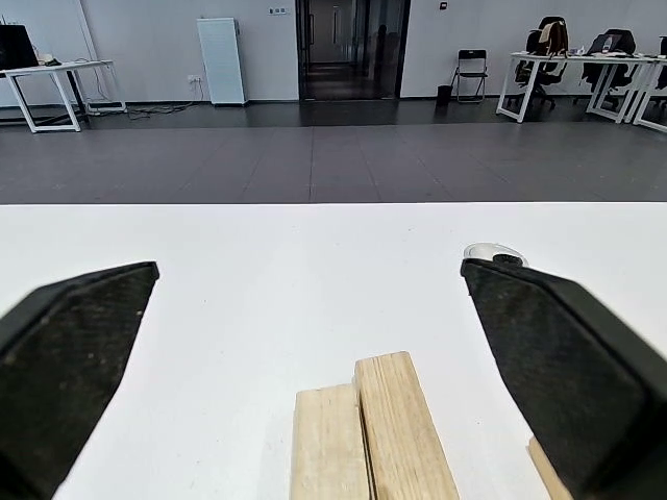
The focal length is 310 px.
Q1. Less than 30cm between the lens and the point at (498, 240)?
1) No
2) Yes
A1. 1)

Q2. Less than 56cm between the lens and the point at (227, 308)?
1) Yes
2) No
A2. 1)

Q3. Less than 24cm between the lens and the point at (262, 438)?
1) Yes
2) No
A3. 1)

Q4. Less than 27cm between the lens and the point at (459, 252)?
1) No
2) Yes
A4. 1)

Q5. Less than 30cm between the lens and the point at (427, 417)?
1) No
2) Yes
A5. 2)

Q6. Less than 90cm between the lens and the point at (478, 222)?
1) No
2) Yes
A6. 2)

